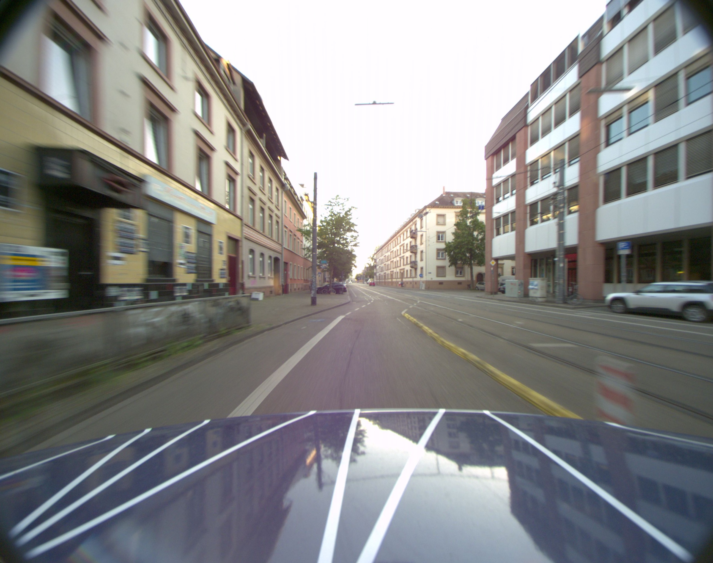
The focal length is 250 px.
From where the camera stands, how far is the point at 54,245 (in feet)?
18.5

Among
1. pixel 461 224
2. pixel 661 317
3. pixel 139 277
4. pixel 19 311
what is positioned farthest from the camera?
pixel 461 224

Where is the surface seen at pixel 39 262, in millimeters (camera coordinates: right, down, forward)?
(-6163, -413, 4843)

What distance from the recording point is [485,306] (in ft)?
50.5

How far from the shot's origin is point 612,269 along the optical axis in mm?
20245

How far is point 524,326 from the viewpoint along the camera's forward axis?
29.3 feet

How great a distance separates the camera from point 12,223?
15.9 feet

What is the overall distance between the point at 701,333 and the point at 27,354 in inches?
615

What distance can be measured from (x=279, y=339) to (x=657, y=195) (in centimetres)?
1862

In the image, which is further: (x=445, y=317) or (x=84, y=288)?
(x=445, y=317)

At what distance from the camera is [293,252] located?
30826mm

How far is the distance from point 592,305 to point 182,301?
2171 centimetres

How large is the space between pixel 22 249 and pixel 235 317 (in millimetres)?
4193

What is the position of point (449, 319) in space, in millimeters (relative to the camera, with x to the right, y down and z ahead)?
(3760, 1441, 10292)

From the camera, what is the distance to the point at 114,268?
697 centimetres

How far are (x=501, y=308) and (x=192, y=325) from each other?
14965mm

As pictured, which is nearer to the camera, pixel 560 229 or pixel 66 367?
pixel 66 367

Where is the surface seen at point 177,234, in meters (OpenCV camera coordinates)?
(-6.91, -1.90, 9.61)

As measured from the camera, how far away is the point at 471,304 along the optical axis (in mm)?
16772

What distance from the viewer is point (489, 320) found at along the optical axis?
10.2m

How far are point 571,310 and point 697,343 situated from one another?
325 inches

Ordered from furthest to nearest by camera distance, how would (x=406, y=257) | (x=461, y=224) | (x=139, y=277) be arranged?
(x=406, y=257) > (x=461, y=224) > (x=139, y=277)

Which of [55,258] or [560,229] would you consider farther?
[560,229]
